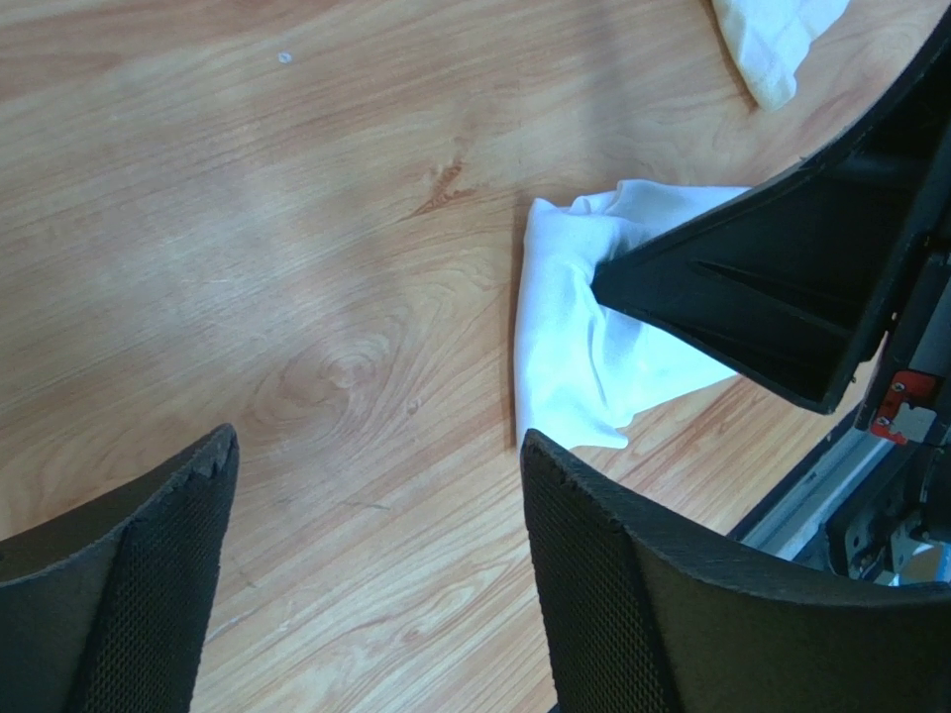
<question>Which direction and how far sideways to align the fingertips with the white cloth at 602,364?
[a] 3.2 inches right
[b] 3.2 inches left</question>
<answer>[a]</answer>
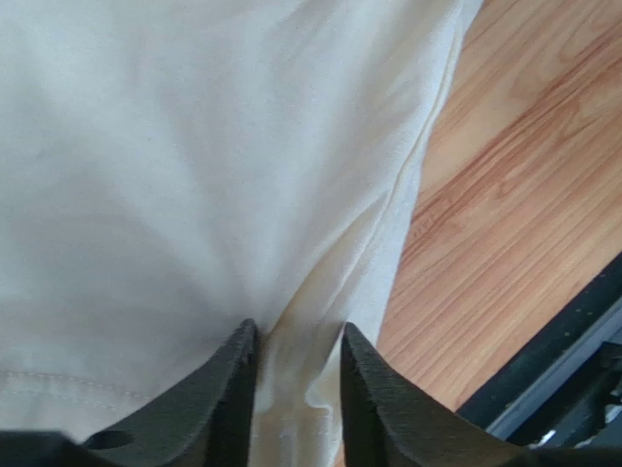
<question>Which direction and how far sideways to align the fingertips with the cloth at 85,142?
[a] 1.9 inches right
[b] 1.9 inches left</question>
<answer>[b]</answer>
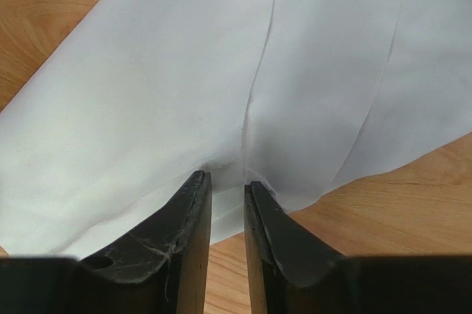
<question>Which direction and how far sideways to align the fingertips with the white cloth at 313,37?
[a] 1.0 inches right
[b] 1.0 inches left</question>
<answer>[a]</answer>
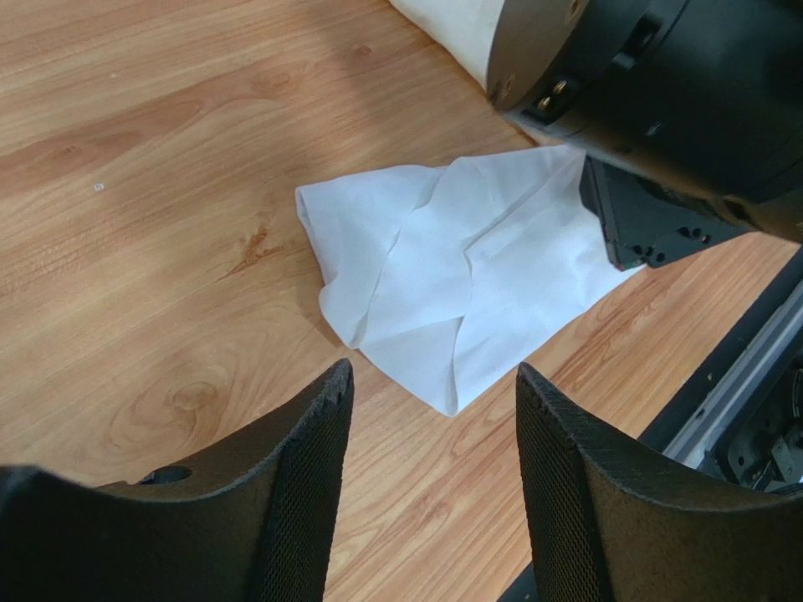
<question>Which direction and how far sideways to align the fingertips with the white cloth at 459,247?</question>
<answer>0.5 inches right</answer>
